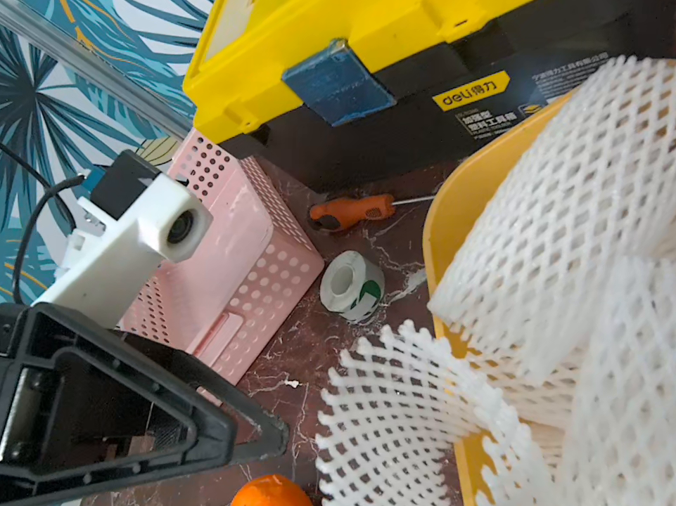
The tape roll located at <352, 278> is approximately 0.058 meters in width.
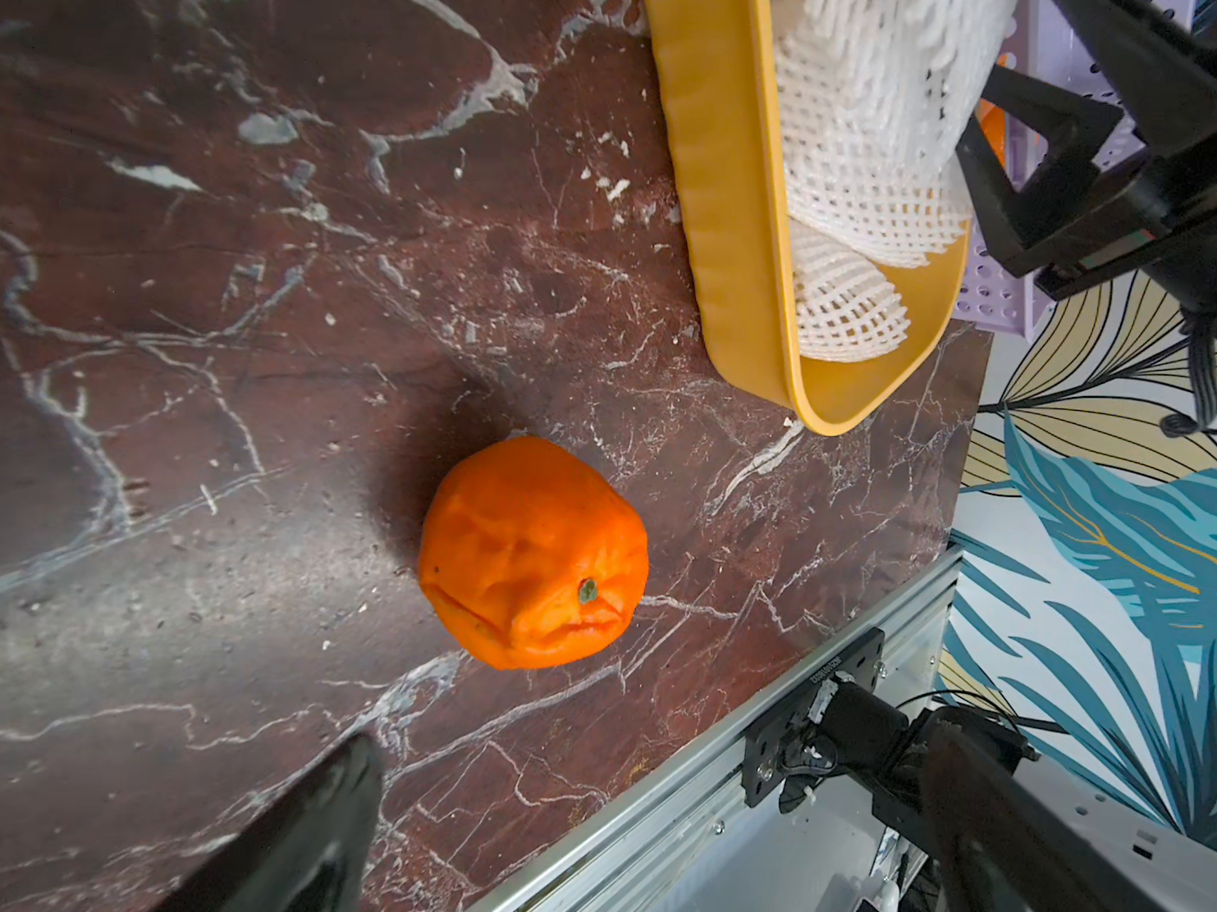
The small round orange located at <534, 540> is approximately 0.075 meters in width.
